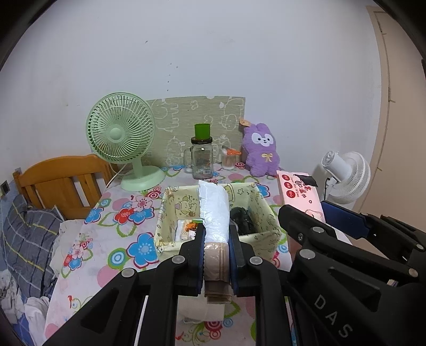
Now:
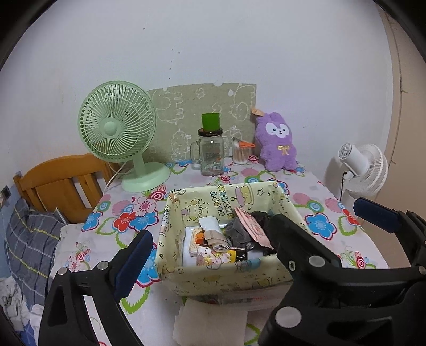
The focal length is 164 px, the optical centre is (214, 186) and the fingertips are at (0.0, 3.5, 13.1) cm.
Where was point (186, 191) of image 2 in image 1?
[179, 188]
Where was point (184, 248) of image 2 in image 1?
[176, 236]
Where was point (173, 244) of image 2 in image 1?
[168, 230]
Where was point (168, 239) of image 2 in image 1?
[164, 224]
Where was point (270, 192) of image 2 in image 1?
[248, 191]
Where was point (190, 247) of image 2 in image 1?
[181, 234]
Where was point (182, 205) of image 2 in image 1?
[176, 201]
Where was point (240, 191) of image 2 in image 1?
[224, 190]
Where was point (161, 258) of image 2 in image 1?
[158, 236]
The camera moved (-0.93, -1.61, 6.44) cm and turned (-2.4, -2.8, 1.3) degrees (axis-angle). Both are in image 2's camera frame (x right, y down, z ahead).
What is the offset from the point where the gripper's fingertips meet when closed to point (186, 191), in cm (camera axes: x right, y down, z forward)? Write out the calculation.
In image 1: (179, 188)
Lens distortion: small
Without the rotation = (179, 188) rotated by (2.4, 2.8, -1.3) degrees = (187, 182)
Shift in y = 182 - 191 = -9 px, too small to triangulate
Depth ≈ 27.5 cm
Right of the camera = (x - centre x) · depth / focal length = (186 - 214) · 27.5 / 164 = -4.7 cm
Down from the camera = (y - centre y) · depth / focal length = (191 - 186) · 27.5 / 164 = 0.8 cm
From the fingertips = (right, down, depth) - fingertips = (-4.7, 0.8, 27.5) - (0.0, 3.5, 13.1) = (-4.7, -2.7, 14.4) cm
Would closing now pinch that exact spot? no
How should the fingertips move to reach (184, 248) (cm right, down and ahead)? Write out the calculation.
In image 1: (176, 236)
Lens distortion: small
Without the rotation = (176, 236) rotated by (2.4, 2.8, -1.3) degrees = (186, 229)
Shift in y = 229 - 248 = -19 px
Pixels from centre = 229 - 186 = 43 px
Depth = (focal length · move down - pixels from centre · move ahead) / shift = (164 · (-1.61) - 43 · 6.44) / (-19) = (-264.04 - 276.92) / (-19) = -540.96 / (-19) = 28.5 cm
Right of the camera ≈ -5.6 cm
Down from the camera ≈ 11.5 cm
From the fingertips = (right, down, depth) - fingertips = (-5.6, 11.5, 28.5) - (0.0, 3.5, 13.1) = (-5.6, 8.0, 15.4) cm
Would closing now pinch that exact spot? no
